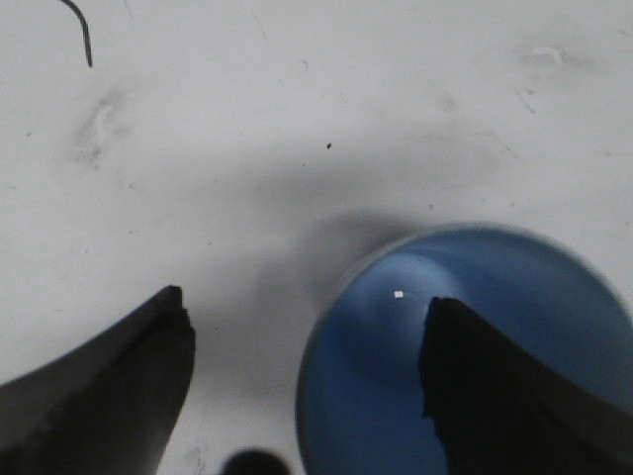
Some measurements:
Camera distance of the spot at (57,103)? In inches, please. ~7.1 in
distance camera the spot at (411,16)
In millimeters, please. ~187 mm
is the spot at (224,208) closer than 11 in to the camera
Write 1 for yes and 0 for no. 1
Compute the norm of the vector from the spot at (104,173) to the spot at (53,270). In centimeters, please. ~4.0 cm
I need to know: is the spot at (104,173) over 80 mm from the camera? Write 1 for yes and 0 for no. 1
